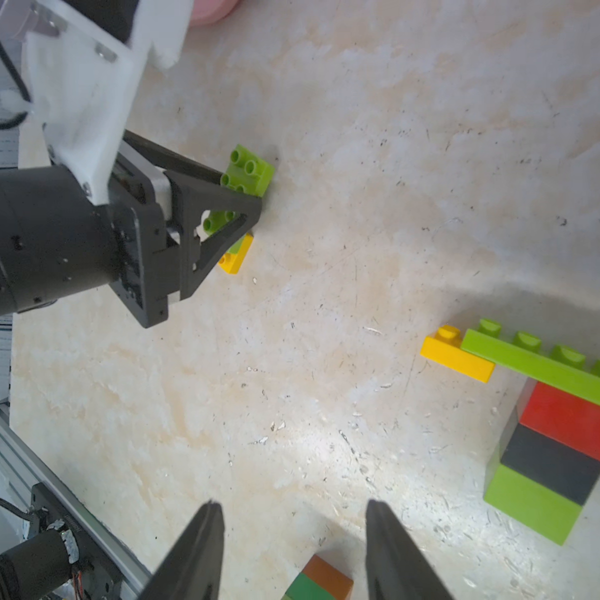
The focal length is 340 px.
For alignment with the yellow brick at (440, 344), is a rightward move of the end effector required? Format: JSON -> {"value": true}
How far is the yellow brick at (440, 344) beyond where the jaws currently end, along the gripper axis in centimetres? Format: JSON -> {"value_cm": 7.9}
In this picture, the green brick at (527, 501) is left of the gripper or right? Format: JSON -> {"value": "right"}
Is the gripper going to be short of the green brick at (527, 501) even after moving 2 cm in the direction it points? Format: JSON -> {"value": true}
